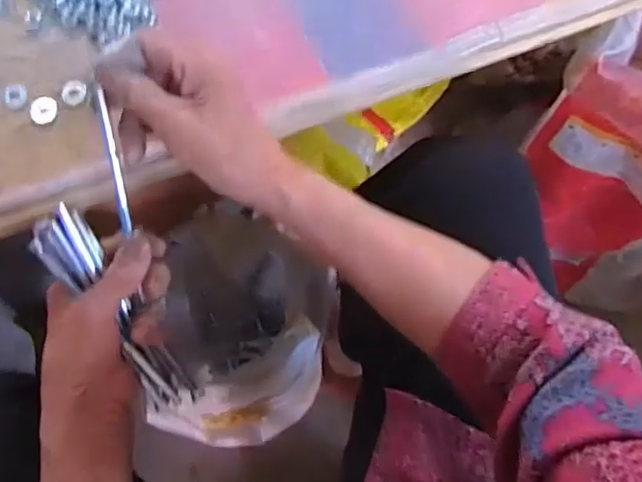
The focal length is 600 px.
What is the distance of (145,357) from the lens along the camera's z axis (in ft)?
1.293

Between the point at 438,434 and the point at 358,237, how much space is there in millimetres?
203

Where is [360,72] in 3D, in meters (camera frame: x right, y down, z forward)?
(0.026, -0.132, 0.478)

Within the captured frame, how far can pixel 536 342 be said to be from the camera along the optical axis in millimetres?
362

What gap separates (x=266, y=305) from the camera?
2.859ft

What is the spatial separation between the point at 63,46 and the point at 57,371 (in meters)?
0.247

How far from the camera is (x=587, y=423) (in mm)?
312

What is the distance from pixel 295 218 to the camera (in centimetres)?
36.5

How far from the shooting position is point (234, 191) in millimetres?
354

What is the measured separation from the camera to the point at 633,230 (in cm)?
82.8

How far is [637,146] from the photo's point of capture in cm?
74.3

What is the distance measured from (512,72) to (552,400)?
73.0 cm

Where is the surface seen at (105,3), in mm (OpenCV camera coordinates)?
(-169, -185, 444)

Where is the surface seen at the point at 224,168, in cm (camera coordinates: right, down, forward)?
(-5.8, -4.2, 34.4)

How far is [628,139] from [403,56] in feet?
1.231

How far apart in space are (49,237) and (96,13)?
0.196m

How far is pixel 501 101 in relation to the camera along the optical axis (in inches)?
38.48
